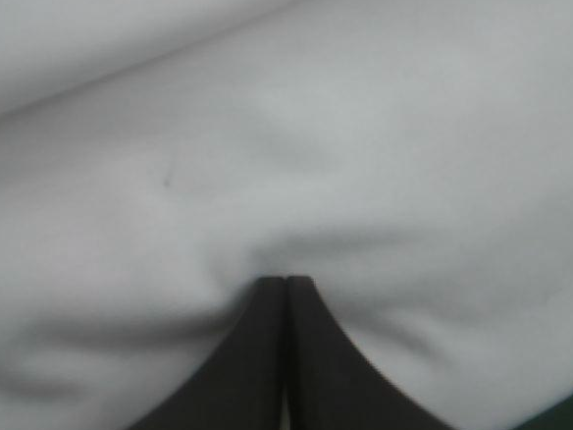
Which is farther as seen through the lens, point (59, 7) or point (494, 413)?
point (494, 413)

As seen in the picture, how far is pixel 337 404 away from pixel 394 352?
71 millimetres

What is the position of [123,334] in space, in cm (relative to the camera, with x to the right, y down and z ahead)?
(-3.6, 2.6, 11.0)

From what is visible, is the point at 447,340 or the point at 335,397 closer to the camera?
the point at 335,397

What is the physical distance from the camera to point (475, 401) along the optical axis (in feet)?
0.47

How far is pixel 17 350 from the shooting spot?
0.10 meters

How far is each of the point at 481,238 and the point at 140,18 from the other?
0.11m

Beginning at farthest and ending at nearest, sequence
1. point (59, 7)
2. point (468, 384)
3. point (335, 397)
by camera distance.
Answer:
point (468, 384)
point (59, 7)
point (335, 397)

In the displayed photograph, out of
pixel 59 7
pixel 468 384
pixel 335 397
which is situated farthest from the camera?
pixel 468 384

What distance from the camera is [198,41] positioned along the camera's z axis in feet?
0.38

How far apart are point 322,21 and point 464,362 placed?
10.1 cm

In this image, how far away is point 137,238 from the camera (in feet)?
0.36

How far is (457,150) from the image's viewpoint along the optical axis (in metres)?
0.13

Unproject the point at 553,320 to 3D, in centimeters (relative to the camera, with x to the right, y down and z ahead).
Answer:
(8.0, 3.1, 14.9)

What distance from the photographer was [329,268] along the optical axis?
125mm

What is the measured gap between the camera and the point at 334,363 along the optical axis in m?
0.08

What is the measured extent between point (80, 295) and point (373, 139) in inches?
3.11

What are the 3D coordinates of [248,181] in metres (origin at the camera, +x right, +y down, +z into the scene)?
(-0.009, -0.008, 0.117)

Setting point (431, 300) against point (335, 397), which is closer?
point (335, 397)

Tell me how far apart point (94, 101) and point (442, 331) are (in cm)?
10.7

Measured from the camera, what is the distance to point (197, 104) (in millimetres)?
113

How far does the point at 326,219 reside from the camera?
12.2 cm

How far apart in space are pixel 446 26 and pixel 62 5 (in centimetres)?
9.6
